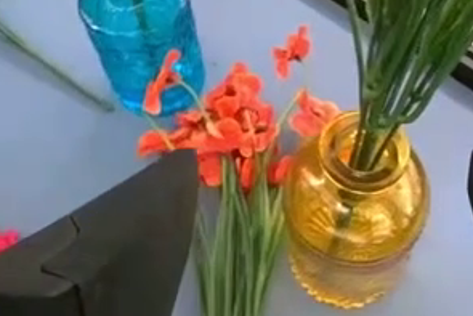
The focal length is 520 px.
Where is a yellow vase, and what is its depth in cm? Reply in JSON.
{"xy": [355, 210], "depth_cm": 20.0}
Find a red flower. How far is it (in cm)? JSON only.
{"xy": [287, 53], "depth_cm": 31.7}
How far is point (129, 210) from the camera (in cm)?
7.5
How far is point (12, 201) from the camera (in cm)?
30.9
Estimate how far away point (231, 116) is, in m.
0.294
